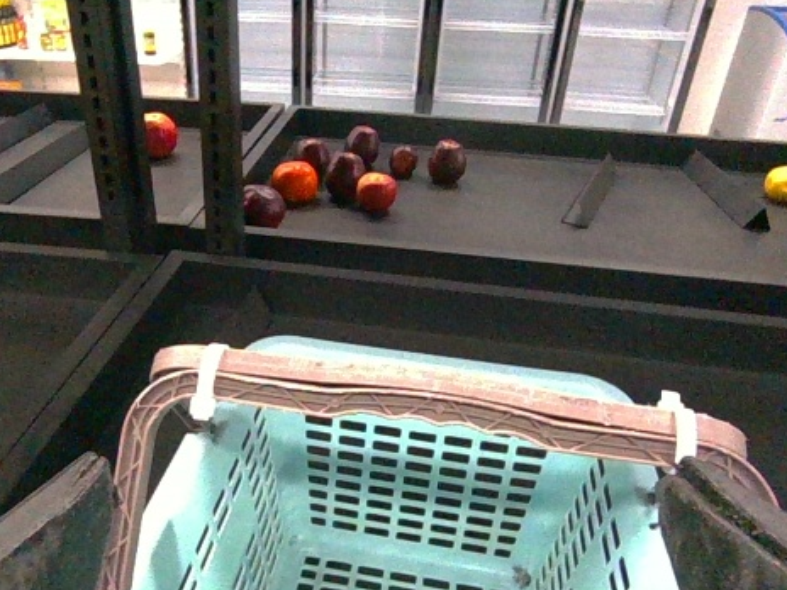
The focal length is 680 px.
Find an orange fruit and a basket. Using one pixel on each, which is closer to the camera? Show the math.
Orange fruit: pixel (294, 178), depth ≈ 125.0 cm
Basket: pixel (350, 570), depth ≈ 57.1 cm
Depths: 57.1 < 125.0
Closer: basket
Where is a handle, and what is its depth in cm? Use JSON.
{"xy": [340, 387], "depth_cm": 30.7}
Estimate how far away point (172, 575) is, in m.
0.359
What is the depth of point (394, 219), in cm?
124.2
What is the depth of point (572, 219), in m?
1.242
